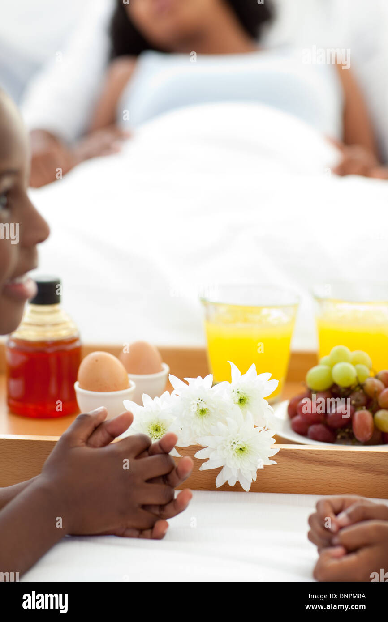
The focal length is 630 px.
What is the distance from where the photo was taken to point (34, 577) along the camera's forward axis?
0.52 meters

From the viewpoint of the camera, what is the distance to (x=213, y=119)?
1.62 m

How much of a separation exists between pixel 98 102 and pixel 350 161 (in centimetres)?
104

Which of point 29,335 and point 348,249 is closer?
point 29,335

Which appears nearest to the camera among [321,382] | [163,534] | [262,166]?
[163,534]

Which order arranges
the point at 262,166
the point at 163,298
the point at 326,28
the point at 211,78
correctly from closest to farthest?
the point at 163,298
the point at 262,166
the point at 211,78
the point at 326,28

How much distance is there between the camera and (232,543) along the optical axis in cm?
57

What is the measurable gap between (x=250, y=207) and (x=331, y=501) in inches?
32.3

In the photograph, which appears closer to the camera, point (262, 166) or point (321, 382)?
point (321, 382)

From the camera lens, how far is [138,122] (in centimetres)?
210

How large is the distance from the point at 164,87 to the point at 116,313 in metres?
1.19

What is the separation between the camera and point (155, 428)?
0.63 meters

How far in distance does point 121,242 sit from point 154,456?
628 mm

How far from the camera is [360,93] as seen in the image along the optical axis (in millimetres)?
2262

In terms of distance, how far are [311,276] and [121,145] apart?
3.24ft

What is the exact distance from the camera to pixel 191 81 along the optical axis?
2.01 m

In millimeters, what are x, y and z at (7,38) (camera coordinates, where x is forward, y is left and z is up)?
(2416, 714, 1045)

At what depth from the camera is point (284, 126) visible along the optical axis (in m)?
1.65

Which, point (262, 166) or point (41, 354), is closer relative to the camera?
point (41, 354)

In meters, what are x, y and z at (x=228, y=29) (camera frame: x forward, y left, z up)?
(2.39, -0.13, 1.07)

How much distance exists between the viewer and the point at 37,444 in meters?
0.67

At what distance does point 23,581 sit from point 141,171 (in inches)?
43.1

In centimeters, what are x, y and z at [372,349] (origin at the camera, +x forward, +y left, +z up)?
(91, -26, -6)
